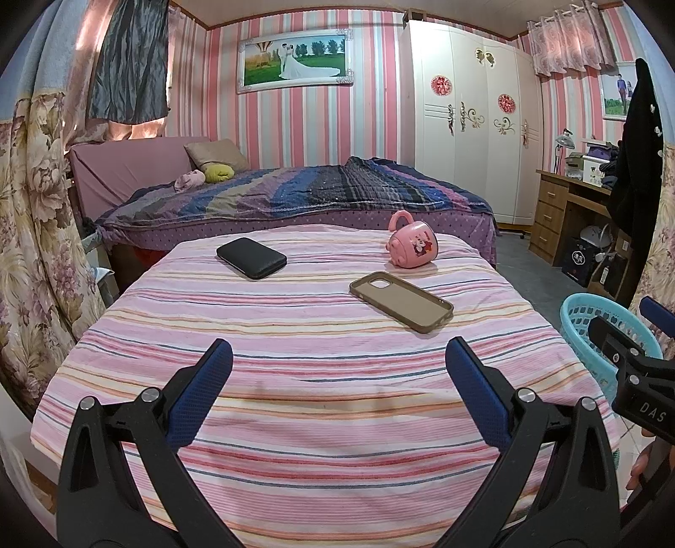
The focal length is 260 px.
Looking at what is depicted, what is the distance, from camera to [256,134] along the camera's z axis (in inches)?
102.93

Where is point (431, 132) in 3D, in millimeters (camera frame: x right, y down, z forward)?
(861, -1241, 2034)

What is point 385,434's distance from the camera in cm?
17.8

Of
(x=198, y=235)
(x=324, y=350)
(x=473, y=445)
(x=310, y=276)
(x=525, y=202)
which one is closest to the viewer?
(x=473, y=445)

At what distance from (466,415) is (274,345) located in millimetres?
215

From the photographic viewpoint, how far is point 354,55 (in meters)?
2.192

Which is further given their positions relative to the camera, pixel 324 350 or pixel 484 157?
pixel 484 157

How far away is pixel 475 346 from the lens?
265 millimetres

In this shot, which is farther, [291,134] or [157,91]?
[291,134]

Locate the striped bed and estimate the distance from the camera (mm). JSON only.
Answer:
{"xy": [295, 337], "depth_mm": 296}

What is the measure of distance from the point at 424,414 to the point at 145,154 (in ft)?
7.499

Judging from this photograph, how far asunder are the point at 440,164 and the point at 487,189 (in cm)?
59.3

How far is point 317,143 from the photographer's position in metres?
2.673

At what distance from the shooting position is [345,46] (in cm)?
213.1

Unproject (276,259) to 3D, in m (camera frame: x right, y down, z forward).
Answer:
(-0.108, -0.015, 0.460)

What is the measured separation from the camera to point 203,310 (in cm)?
33.9

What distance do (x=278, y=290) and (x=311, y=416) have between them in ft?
0.746

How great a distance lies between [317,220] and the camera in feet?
3.295
